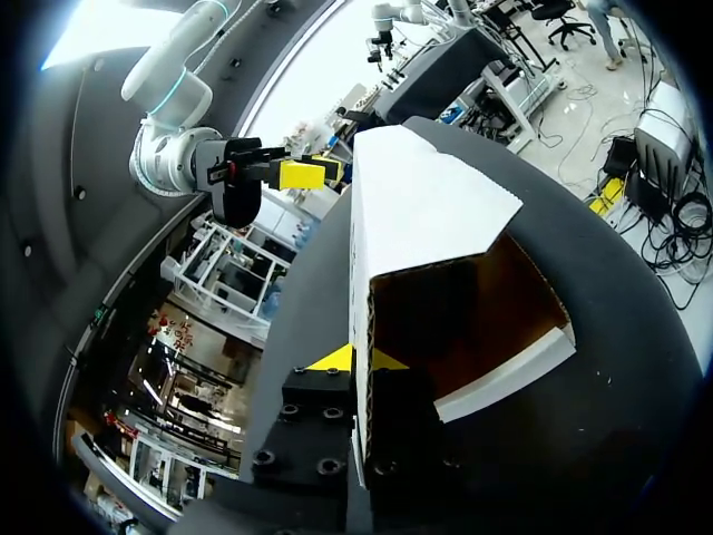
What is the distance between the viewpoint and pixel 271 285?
3451mm

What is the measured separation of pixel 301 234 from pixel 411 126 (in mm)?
3606

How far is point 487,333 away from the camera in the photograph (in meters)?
0.123

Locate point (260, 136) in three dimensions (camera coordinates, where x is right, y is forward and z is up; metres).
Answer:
(-2.161, 4.321, 2.748)

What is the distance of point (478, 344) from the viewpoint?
0.125 m

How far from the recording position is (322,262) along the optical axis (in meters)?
0.499

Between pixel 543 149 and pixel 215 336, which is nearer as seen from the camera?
pixel 543 149

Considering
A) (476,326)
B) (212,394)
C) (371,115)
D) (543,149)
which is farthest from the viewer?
(212,394)

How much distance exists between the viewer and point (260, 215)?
158.28 inches

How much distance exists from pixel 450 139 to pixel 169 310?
12.377 feet

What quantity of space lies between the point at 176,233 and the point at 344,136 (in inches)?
153.40

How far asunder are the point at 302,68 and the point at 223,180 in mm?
4979

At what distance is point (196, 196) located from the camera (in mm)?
3945

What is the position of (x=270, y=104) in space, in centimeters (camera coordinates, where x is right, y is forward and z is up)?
(-183.9, 384.7, 327.6)

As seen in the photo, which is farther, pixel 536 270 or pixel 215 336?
pixel 215 336

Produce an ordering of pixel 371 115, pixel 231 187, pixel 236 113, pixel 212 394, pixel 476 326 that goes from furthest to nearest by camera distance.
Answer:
pixel 212 394
pixel 236 113
pixel 371 115
pixel 231 187
pixel 476 326

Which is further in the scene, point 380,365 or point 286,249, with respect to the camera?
point 286,249

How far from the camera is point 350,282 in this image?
32.8cm

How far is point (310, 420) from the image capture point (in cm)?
6.3

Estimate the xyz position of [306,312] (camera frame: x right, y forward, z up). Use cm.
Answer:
(-9.6, 42.5, -9.5)

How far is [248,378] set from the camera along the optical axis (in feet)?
12.697

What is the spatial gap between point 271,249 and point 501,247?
13.585 ft

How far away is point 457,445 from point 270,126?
17.826 ft
